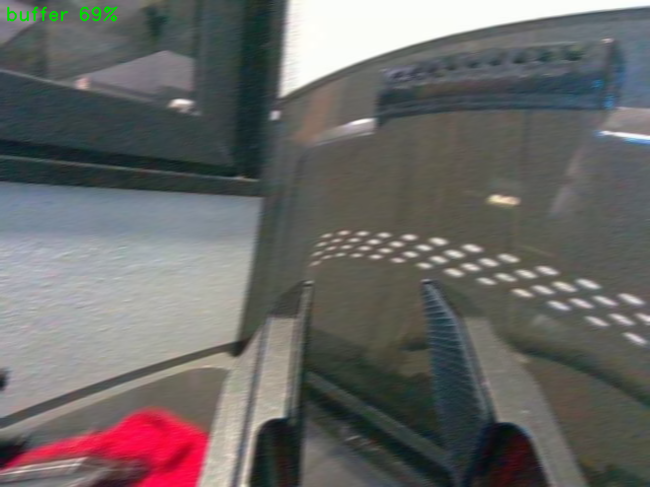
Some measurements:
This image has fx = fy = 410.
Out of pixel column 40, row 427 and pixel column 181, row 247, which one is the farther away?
pixel column 181, row 247

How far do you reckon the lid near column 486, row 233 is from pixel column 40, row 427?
0.345 m

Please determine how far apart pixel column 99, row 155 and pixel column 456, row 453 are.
0.512 m

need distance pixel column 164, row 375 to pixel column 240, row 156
0.343 m

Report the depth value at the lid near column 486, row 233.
0.274 m

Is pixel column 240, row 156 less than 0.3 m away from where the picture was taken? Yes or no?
no

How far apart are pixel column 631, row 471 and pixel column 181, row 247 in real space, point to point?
0.498 m

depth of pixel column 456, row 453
0.078 m

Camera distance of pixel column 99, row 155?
0.477 m

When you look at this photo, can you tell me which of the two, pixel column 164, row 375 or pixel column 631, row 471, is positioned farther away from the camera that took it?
pixel column 164, row 375

